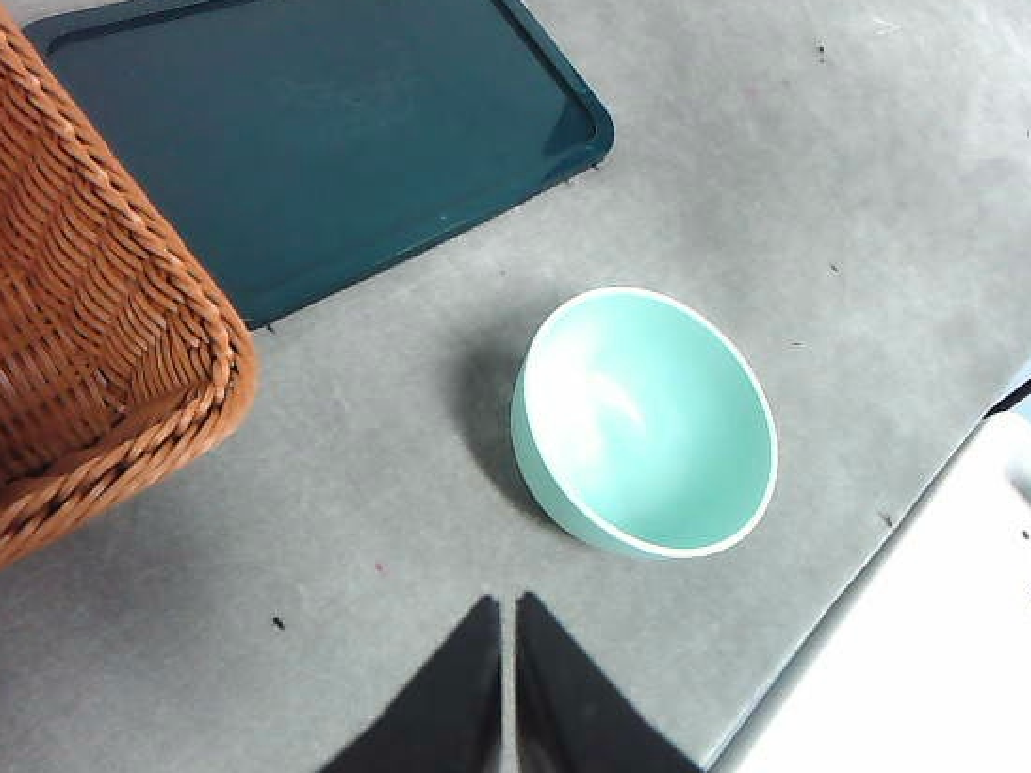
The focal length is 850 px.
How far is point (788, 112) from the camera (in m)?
0.573
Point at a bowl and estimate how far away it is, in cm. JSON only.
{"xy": [643, 430], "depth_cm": 42.0}
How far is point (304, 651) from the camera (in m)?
0.314
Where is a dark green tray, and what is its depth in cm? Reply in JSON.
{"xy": [334, 115], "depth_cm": 41.4}
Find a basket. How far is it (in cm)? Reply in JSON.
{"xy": [104, 357], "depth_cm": 31.2}
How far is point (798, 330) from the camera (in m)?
0.491
